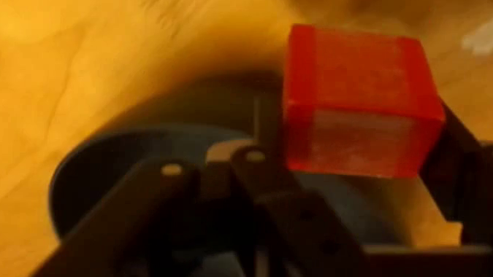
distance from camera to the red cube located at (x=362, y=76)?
Roughly 15.7 cm

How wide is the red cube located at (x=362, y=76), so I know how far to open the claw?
Roughly 4.4 cm

